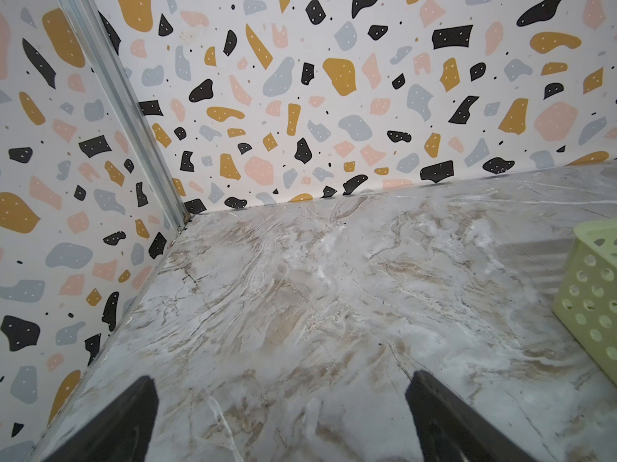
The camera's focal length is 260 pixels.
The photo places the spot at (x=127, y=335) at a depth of 30 cm.
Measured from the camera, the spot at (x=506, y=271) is 31 cm away.
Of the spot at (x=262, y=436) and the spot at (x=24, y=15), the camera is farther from the spot at (x=24, y=15).
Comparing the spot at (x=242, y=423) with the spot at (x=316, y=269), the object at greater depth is the spot at (x=316, y=269).
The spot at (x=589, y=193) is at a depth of 40 cm.
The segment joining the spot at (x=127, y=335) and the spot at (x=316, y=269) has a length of 25 cm.
